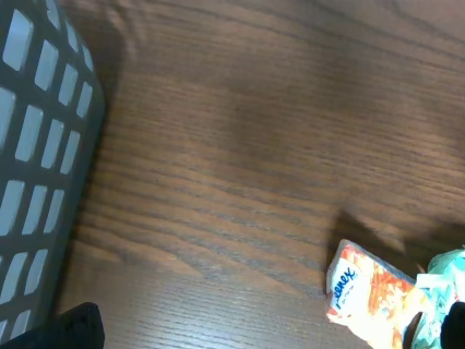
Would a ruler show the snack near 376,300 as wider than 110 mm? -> No
